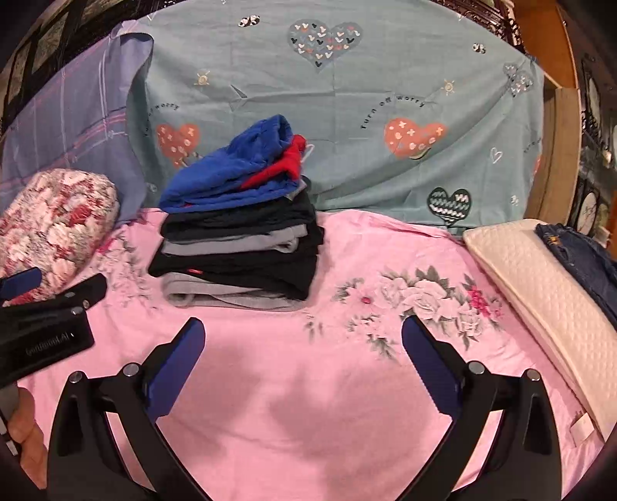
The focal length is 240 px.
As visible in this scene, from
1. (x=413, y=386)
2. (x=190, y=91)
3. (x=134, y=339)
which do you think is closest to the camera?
(x=413, y=386)

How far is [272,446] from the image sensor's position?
18.5 centimetres

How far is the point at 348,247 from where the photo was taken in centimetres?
48.5

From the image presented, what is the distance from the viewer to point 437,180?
0.54m

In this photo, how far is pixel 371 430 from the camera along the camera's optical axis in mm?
202

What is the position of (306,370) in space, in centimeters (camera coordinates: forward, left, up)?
(27.5, -0.1, -15.3)

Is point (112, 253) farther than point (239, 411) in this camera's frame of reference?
Yes

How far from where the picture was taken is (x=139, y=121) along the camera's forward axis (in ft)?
1.52

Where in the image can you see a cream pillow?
(540,292)

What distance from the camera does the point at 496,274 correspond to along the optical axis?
15.24 inches

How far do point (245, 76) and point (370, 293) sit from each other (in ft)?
1.74

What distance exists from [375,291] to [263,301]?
192 mm

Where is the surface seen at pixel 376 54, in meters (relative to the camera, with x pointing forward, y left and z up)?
(0.382, -0.160, 0.447)

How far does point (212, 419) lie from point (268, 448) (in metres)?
0.07

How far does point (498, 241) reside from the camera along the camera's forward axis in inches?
16.33

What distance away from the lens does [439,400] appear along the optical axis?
0.06 metres

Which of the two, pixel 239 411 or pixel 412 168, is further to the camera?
pixel 412 168

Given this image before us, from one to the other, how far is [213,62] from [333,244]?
520mm
